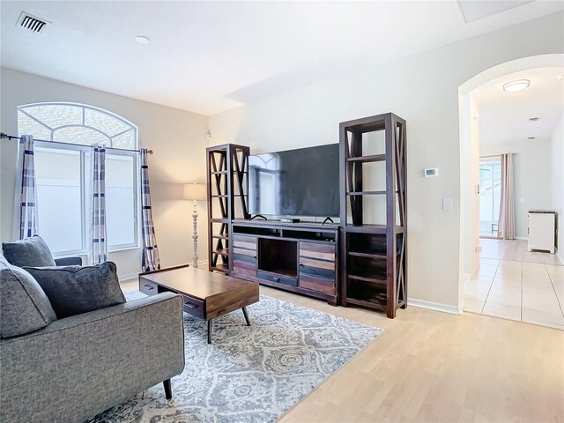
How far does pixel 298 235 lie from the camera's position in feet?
12.5

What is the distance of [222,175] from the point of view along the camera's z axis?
5.13 metres

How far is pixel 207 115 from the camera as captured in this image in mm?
5543

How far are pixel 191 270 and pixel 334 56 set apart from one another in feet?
9.06

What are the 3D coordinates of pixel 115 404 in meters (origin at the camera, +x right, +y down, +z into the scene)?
(-0.81, 0.94, 1.51)

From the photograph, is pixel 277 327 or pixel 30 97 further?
pixel 30 97

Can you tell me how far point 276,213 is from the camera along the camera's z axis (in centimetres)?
420

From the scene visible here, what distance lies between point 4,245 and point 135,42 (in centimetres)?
209

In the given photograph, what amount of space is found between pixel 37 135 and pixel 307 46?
11.2 ft

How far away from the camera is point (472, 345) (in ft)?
7.86

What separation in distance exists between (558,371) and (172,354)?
2452 mm

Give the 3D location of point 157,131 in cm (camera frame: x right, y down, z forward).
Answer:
(-198, -126, 488)

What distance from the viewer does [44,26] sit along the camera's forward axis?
2684 mm

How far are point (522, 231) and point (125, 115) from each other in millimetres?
9788

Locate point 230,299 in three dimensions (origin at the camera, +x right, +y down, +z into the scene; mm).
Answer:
(-425, 722, 2533)

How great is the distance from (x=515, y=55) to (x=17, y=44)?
463 centimetres

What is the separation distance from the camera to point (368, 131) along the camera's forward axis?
350cm

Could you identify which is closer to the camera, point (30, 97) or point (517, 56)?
point (517, 56)

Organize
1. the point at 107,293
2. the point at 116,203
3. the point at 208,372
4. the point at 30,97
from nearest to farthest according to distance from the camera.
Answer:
the point at 107,293 → the point at 208,372 → the point at 30,97 → the point at 116,203

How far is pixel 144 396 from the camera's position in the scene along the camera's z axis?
5.86 ft

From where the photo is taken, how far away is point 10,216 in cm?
353

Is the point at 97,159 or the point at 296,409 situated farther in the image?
the point at 97,159

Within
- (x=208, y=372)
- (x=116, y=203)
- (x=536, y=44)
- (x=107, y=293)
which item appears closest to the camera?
(x=107, y=293)
